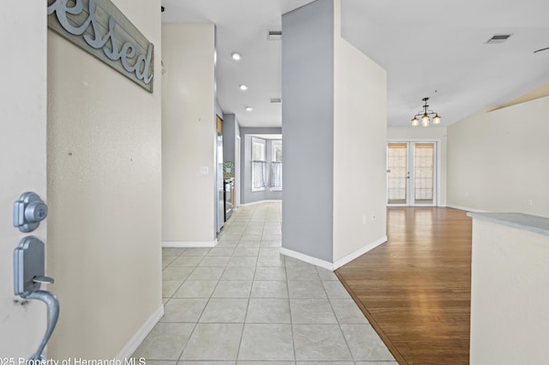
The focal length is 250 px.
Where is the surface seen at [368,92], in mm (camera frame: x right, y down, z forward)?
(1322, -1264, 3552)

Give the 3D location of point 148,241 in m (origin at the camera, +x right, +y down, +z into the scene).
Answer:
(-0.87, 0.41, 1.76)

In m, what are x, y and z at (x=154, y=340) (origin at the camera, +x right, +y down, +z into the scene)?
(-0.78, 1.03, 1.64)

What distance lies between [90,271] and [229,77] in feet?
15.5

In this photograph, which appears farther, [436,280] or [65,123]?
[436,280]

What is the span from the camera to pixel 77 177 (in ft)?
3.69

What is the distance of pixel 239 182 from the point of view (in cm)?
835

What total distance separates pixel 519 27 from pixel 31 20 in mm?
5349

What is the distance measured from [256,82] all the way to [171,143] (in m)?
2.49

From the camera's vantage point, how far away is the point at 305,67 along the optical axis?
10.0 ft

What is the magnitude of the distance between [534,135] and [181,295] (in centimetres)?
745

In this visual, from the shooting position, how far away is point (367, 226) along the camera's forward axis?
3.52 meters

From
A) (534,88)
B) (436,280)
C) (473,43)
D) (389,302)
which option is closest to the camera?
(389,302)

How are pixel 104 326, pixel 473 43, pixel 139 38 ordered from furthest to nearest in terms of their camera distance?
pixel 473 43 → pixel 139 38 → pixel 104 326

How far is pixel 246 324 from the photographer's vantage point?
1.81 m

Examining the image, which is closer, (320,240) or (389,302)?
(389,302)

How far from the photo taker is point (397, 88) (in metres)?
5.47

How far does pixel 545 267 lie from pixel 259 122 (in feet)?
26.3

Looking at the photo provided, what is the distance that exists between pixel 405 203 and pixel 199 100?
7.36 metres

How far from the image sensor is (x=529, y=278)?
2.83ft

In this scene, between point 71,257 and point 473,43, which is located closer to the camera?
point 71,257

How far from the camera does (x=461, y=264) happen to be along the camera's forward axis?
3022mm

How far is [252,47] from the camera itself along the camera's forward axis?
4060 mm
